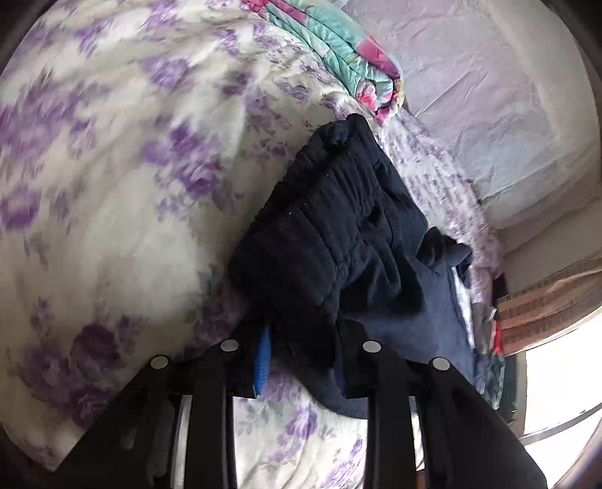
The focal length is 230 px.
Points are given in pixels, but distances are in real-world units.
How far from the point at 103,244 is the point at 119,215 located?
0.013 metres

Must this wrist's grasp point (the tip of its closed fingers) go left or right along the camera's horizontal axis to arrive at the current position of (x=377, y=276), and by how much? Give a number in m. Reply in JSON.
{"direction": "right", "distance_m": 0.056}

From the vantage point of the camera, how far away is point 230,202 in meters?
0.110

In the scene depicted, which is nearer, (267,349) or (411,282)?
(267,349)

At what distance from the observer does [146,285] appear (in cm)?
7.0

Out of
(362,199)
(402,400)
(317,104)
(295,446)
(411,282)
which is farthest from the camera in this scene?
(317,104)

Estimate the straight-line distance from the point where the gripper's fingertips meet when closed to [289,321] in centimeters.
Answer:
3.3

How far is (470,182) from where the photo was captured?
2.415 feet

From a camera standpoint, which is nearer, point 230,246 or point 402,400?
point 402,400

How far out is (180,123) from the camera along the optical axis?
0.100 metres

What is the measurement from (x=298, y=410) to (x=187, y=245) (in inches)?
3.56

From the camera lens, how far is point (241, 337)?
81mm

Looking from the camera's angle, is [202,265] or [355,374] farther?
[202,265]

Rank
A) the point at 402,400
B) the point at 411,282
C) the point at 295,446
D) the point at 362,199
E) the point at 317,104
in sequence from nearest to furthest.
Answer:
the point at 402,400 < the point at 295,446 < the point at 362,199 < the point at 411,282 < the point at 317,104

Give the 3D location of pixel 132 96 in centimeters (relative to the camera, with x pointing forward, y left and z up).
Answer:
(8.0, 8.9, 8.1)

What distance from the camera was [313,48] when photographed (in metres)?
0.314

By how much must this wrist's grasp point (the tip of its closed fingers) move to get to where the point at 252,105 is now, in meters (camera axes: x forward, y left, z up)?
(0.022, 0.035, 0.145)

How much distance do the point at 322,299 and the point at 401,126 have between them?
2.358 feet

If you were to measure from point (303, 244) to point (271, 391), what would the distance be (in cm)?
6.9

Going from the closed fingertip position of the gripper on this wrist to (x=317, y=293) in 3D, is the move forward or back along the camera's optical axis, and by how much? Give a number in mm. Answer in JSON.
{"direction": "back", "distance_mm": 30}

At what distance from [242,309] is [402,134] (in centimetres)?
71.3

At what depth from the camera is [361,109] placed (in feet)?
1.152

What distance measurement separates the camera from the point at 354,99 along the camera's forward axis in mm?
353

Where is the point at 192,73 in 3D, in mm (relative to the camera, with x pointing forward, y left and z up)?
(116, 74, 122)

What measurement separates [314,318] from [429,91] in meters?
0.893

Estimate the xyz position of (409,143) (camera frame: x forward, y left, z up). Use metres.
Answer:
(0.617, -0.350, 0.328)

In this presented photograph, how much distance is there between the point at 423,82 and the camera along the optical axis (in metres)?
0.575
